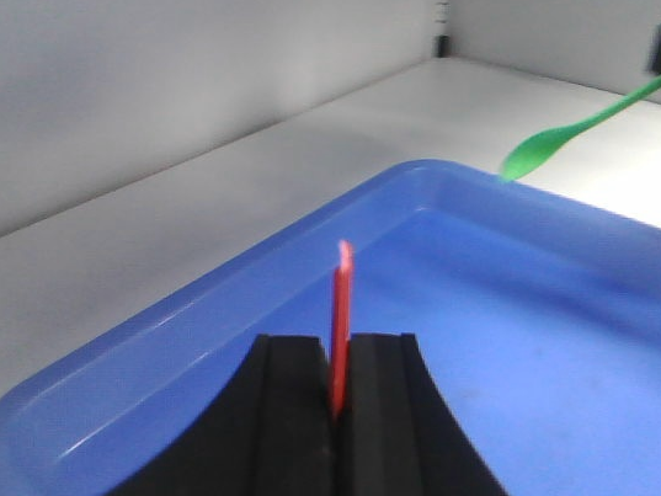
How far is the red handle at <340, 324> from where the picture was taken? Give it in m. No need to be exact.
Roughly 0.10 meters.
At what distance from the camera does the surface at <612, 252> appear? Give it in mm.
Roughly 352 millimeters.
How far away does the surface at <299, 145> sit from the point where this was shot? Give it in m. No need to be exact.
Roughly 0.56 meters.
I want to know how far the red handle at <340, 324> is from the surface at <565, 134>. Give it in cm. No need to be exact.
Roughly 22 centimeters.
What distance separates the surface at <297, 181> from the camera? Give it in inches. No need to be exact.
Roughly 20 inches.
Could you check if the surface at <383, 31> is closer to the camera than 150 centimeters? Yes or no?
Yes.
